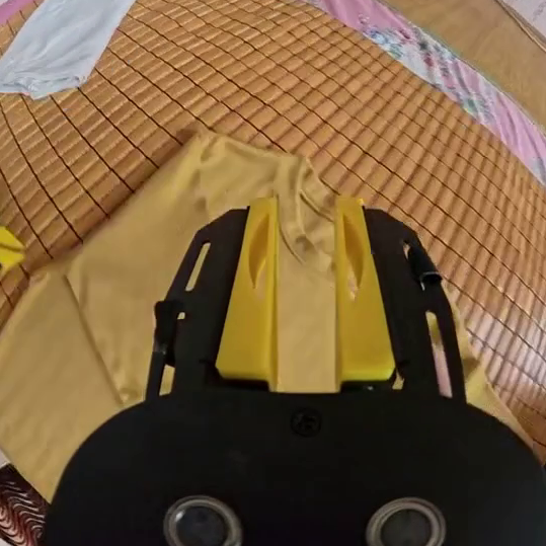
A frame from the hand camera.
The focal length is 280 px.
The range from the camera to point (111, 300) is 26.3 centimetres.
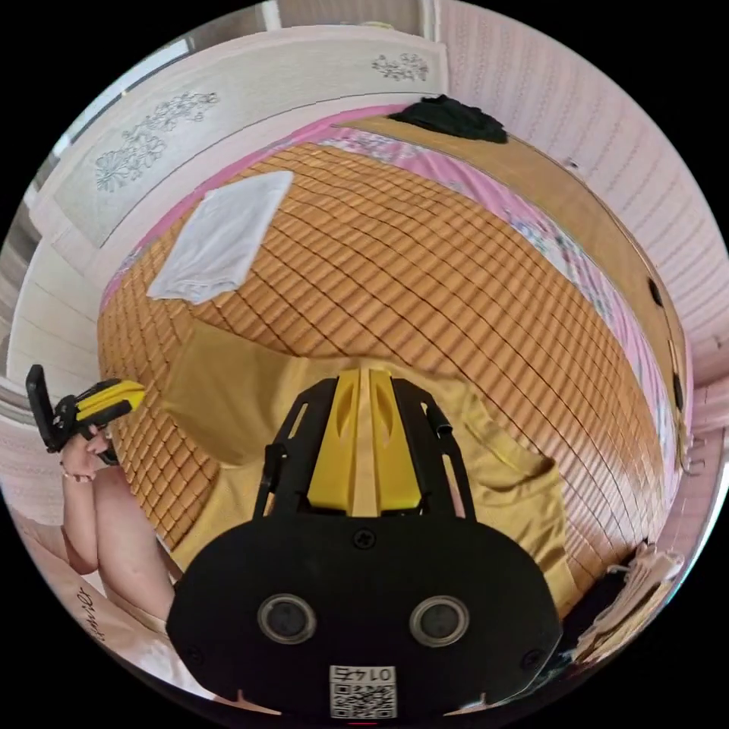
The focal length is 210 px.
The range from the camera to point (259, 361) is 23.7 centimetres.
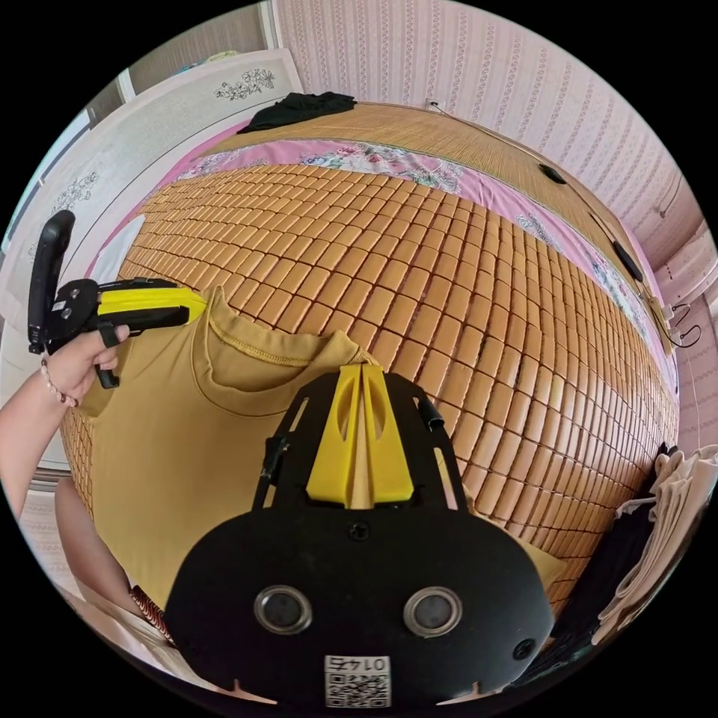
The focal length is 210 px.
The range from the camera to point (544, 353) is 17.1 centimetres.
